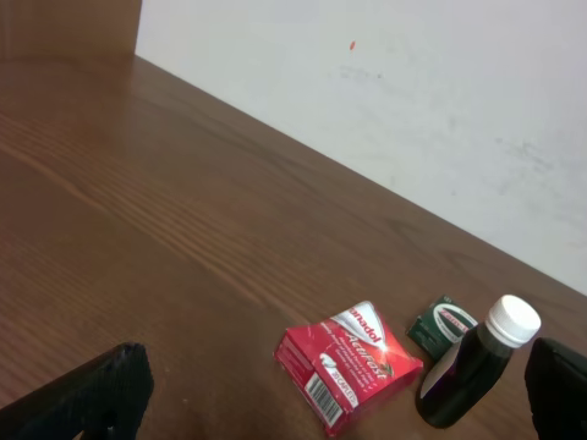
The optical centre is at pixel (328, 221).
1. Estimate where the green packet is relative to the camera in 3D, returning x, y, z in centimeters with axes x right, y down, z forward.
10.2, 9.3, 36.0
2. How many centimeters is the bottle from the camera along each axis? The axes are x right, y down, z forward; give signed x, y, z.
9.5, 10.4, 27.4
